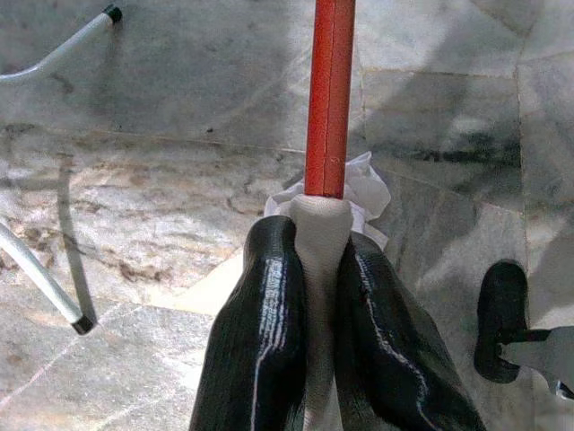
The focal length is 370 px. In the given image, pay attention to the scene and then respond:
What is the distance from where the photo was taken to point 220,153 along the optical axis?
0.661 metres

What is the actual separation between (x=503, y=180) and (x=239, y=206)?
1.535ft

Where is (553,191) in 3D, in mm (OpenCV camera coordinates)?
(457, -41, 622)

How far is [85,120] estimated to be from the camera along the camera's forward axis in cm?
68.0

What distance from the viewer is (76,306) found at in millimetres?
640

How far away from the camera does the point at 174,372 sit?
25.12 inches

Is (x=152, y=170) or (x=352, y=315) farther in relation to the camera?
(x=152, y=170)

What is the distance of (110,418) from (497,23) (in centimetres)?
99.3

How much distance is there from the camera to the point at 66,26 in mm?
693

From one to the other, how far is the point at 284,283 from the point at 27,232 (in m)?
0.780

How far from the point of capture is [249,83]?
0.667 m

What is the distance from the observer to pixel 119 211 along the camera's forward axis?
66.4 centimetres

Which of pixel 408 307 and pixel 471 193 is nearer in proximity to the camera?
pixel 408 307

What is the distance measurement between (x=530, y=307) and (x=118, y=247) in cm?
73.4

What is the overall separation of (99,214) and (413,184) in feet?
1.882

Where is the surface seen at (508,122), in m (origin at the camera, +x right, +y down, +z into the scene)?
(0.385, -0.164, 0.634)

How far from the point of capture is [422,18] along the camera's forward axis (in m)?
0.655

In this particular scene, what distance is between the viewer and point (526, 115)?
63.3 centimetres

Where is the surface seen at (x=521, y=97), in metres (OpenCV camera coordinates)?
(0.410, -0.209, 0.635)

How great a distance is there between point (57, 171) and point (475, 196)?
2.513ft

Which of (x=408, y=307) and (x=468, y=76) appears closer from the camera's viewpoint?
(x=408, y=307)
